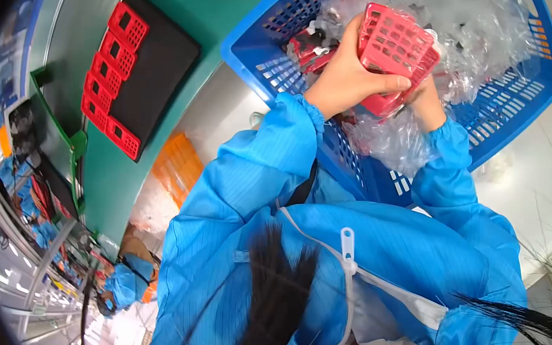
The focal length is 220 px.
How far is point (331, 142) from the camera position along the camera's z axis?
1.416 ft

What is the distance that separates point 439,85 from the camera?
0.42 meters

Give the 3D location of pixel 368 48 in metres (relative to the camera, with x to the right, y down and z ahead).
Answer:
(0.099, -0.139, 0.197)

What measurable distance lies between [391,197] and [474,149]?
22.7 cm

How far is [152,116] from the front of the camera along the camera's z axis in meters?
0.40

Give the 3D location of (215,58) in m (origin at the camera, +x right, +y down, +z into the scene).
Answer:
(-0.123, -0.215, 0.365)

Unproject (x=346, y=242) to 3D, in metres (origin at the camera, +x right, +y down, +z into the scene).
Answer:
(0.051, 0.052, 0.149)

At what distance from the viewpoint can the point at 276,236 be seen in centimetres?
17.5

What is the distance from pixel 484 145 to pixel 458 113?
168mm

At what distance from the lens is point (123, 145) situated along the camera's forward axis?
445 mm

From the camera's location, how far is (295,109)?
0.23m

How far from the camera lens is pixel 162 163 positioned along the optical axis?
3.735 feet

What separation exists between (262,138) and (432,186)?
25.1cm

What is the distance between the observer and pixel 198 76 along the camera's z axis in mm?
387

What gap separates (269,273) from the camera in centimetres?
16.1
